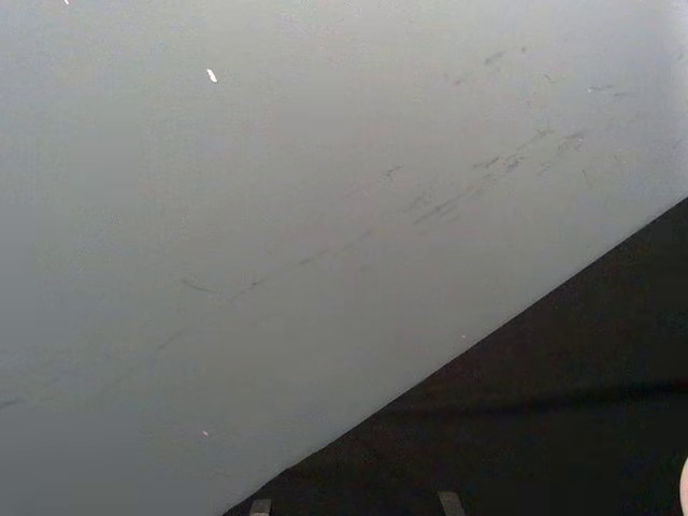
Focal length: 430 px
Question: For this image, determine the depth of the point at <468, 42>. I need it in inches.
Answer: ~16.7 inches.

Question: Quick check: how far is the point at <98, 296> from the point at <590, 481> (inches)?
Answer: ~15.9 inches.

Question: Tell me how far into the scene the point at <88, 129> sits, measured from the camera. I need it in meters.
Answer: ~0.330 meters.

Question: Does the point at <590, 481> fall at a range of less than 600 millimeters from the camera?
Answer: Yes.

